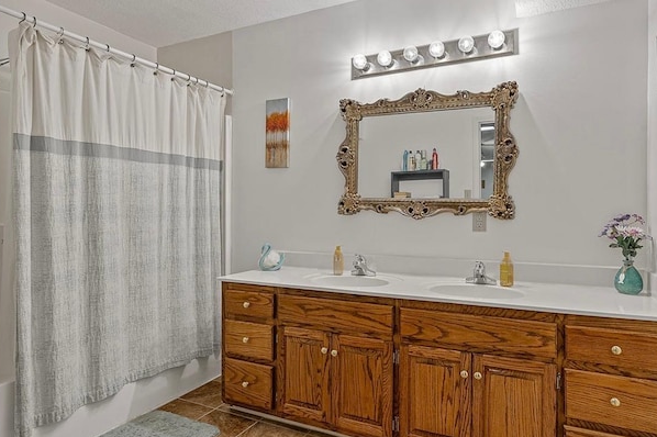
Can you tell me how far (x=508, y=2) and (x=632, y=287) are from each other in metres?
1.61

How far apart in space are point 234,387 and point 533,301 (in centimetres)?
171

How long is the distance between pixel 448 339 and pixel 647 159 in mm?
1310

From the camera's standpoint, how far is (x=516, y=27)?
2.41 m

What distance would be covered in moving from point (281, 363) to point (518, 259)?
1412 millimetres

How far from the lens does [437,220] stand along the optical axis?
260 centimetres

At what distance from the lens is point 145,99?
8.71ft

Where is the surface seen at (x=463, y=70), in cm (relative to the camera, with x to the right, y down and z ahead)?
(77, -85, 254)

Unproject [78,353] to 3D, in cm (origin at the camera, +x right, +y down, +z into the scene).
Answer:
(-128, 69, 229)

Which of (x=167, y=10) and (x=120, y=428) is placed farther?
(x=167, y=10)

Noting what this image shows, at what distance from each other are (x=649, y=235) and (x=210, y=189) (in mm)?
2577

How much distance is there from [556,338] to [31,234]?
2.38m

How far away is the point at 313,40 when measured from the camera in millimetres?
3008

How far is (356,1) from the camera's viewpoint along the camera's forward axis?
9.33 ft

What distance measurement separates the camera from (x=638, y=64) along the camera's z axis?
216cm

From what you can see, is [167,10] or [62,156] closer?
[62,156]

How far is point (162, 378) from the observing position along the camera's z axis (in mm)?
2802

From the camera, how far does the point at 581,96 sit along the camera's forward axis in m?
2.27

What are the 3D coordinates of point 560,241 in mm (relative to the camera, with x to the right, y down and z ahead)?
(1219, 118, 2313)

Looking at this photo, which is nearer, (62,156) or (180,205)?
(62,156)

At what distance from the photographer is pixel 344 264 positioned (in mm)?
2848
